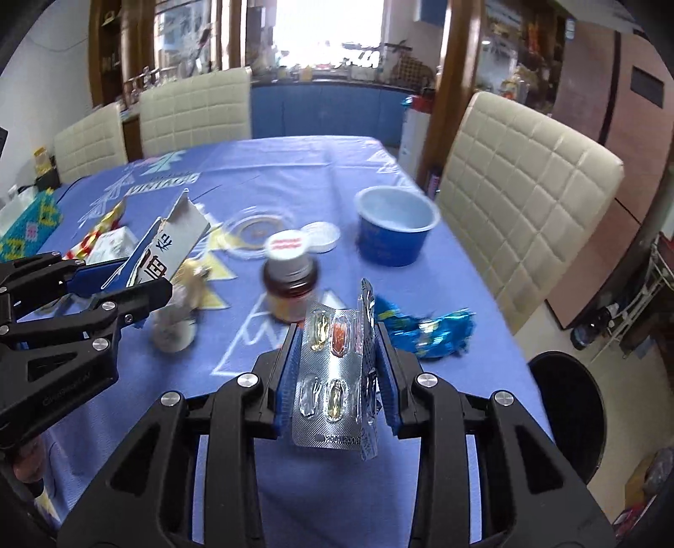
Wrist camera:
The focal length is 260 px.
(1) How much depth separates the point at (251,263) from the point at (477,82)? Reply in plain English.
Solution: My estimate is 94.9 centimeters.
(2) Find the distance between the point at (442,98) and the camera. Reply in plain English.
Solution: 146.4 centimeters.
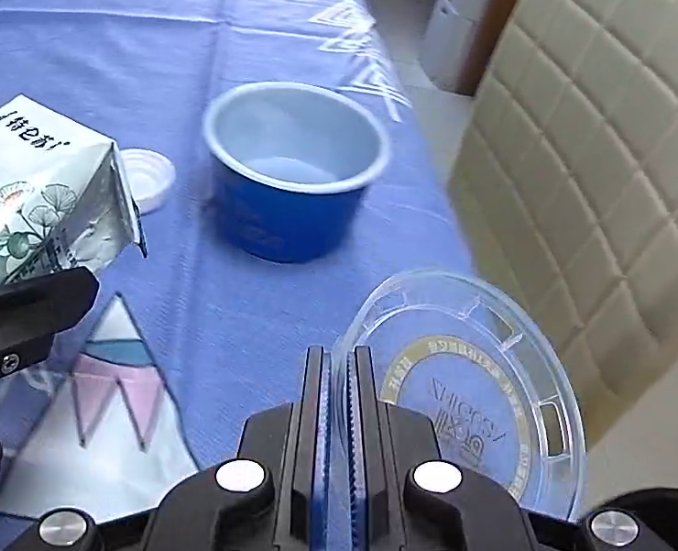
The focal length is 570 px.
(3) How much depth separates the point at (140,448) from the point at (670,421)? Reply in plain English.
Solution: My estimate is 101.2 centimeters.
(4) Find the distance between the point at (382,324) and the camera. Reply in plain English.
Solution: 14.7 centimeters.
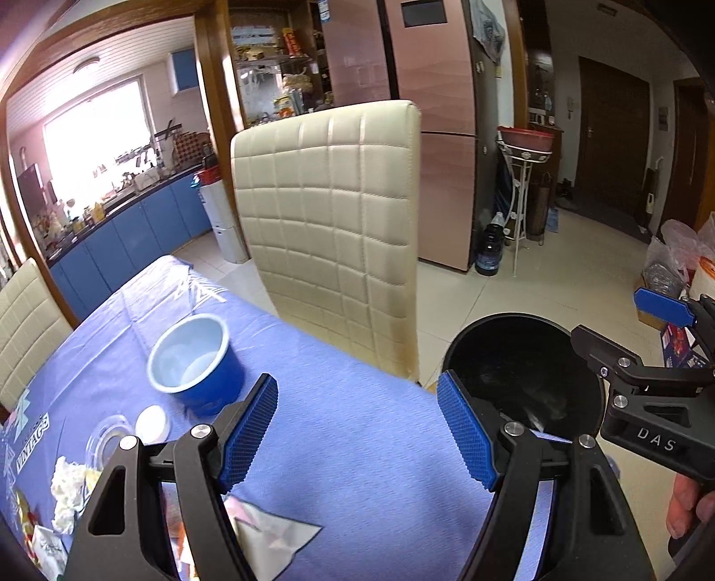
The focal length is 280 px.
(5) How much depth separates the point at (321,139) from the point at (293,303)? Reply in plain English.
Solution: My estimate is 27.2 centimeters.
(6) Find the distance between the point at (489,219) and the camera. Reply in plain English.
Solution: 162.5 centimeters.
